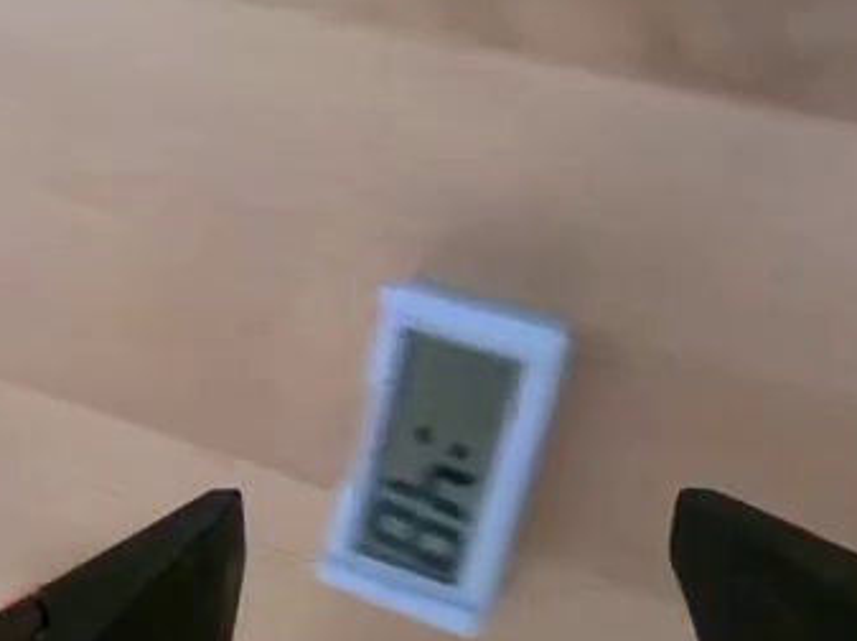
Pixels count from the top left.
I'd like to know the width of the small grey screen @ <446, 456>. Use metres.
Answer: Approximately 0.034 m
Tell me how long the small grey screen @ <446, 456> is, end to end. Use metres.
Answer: Approximately 0.063 m
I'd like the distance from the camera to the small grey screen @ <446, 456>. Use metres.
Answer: Approximately 0.160 m
